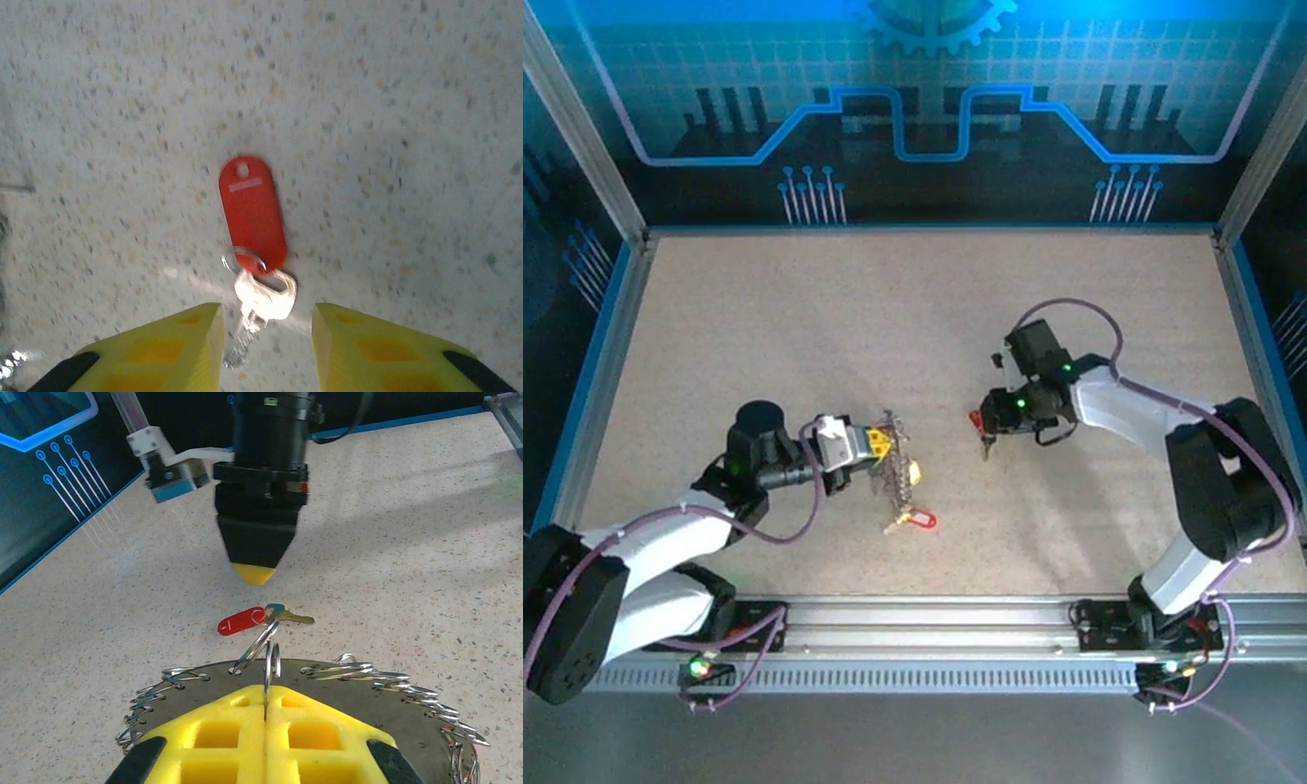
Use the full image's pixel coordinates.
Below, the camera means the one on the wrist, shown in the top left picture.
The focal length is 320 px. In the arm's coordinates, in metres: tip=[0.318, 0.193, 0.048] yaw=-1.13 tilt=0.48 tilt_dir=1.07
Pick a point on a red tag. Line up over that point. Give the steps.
Red tag: at (253, 212)
Spot straight below the gripper: (293, 279)
Offset right in the picture ≈ -0.015 m
Offset up in the picture ≈ 0.027 m
Picture right, in the arm's axes = (cos(yaw), sin(yaw)) = (cos(-1.13), sin(-1.13)) = (0.427, -0.904)
Picture up, in the arm's axes = (-sin(yaw), cos(yaw)) = (0.904, 0.427)
Move = offset right × picture right + offset up × picture up = -0.015 × (0.427, -0.904) + 0.027 × (0.904, 0.427) = (0.018, 0.025) m
Goal = tip + move = (0.318, 0.193) + (0.018, 0.025) = (0.336, 0.218) m
Distance to move = √(0.018² + 0.025²) = 0.031 m
Lined up already (within 0.02 m)? 0.031 ≥ 0.02, so no
